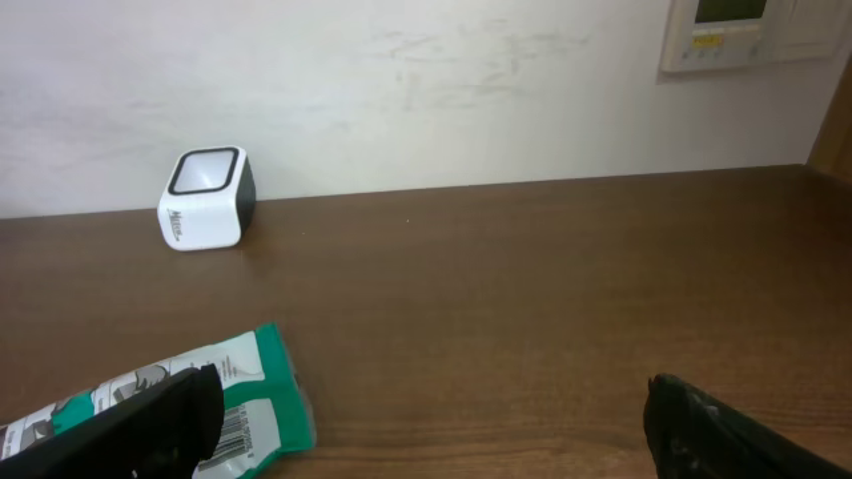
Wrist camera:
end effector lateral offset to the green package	Left: 10 cm
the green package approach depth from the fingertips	13 cm
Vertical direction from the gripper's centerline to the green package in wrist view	Down
